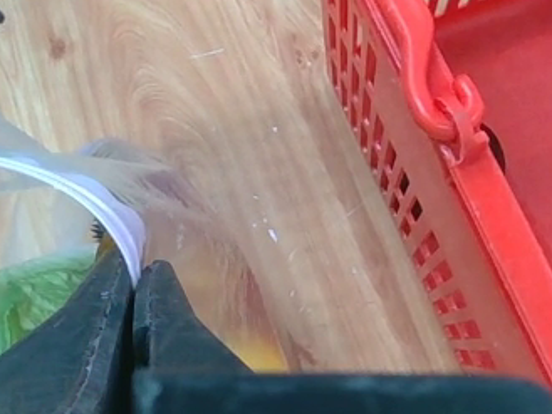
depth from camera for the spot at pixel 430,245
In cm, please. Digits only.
38.7

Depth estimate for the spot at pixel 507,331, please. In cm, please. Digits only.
28.7

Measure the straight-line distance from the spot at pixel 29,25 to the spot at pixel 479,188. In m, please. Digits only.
0.372

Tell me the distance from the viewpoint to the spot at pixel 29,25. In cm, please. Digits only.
48.8

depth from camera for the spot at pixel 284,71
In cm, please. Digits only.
48.5

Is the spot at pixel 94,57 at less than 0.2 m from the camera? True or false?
false

